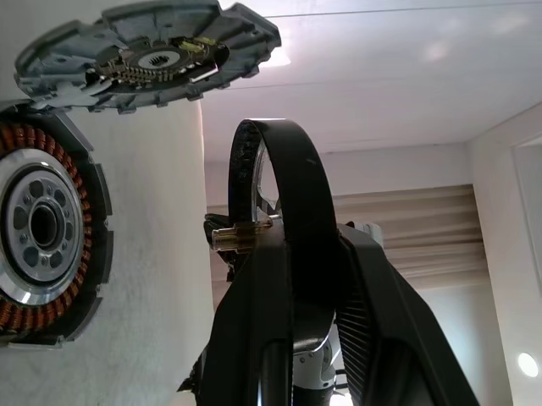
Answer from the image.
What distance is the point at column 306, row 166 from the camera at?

Somewhere near 3.7 inches.

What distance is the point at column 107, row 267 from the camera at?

Somewhere near 6.8 inches.

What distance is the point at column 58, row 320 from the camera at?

Somewhere near 5.4 inches.

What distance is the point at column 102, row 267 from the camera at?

Somewhere near 6.6 inches.

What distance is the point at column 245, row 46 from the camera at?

Somewhere near 4.8 inches.

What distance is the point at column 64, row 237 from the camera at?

Somewhere near 5.7 inches.

